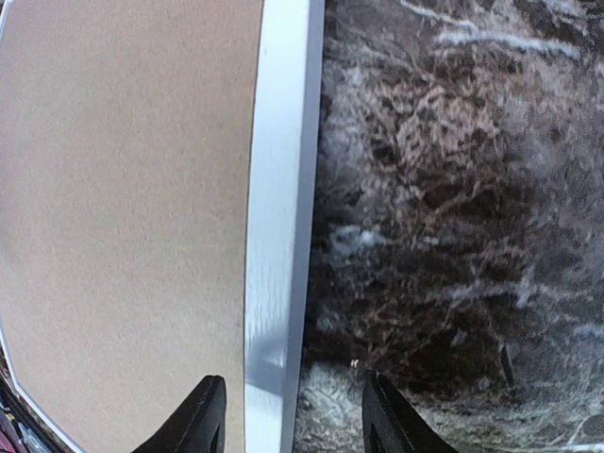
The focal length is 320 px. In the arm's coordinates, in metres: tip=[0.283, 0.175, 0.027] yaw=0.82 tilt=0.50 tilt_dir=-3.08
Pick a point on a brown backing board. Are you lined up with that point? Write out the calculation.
Brown backing board: at (126, 96)
Going straight down, the gripper lands at: (312, 366)
Gap right in the image ≈ -0.078 m
Gap up in the image ≈ 0.104 m
Image right, in the arm's axes = (cos(yaw), sin(yaw)) = (cos(0.82), sin(0.82)) = (0.682, 0.731)
Image up, in the arm's axes = (-sin(yaw), cos(yaw)) = (-0.731, 0.682)
Move = gap right × image right + gap up × image up = -0.078 × (0.682, 0.731) + 0.104 × (-0.731, 0.682) = (-0.129, 0.014) m
Target = tip + move = (0.283, 0.175) + (-0.129, 0.014) = (0.154, 0.189) m
Length of the move = √((-0.129)² + 0.014²) = 0.130 m
Lined up (within 0.02 m)? 0.130 ≥ 0.02, so no
